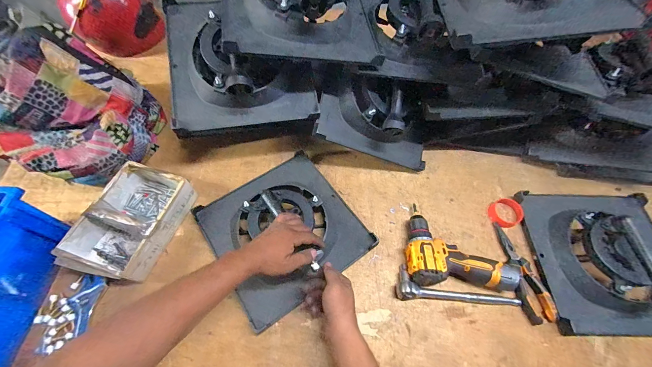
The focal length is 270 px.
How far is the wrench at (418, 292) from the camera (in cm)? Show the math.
Edge pixels: (399, 269), (520, 305)
True span across the view ≈ 25.3 cm
Span in pixels = √((520 − 399)² + (305 − 269)²) = 126 px
Distance from the camera = focal length × true span / span in pixels = 270 × 25.3 / 126 = 54.2 cm
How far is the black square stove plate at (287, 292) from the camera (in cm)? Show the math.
Edge pixels: (242, 308), (376, 235)
True span across the view ≈ 32.1 cm
Span in pixels = √((376 − 242)² + (308 − 235)²) = 153 px
Distance from the camera = focal length × true span / span in pixels = 270 × 32.1 / 153 = 56.6 cm
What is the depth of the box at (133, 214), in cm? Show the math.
Edge pixels: (160, 170), (92, 274)
True span across the view ≈ 26.2 cm
Span in pixels = √((160 − 92)² + (274 − 170)²) = 124 px
Distance from the camera = focal length × true span / span in pixels = 270 × 26.2 / 124 = 57.0 cm
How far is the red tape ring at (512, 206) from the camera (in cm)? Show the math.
Edge pixels: (487, 213), (524, 213)
True span across the view ≈ 8.6 cm
Span in pixels = 524 − 487 = 37 px
Distance from the camera = focal length × true span / span in pixels = 270 × 8.6 / 37 = 62.8 cm
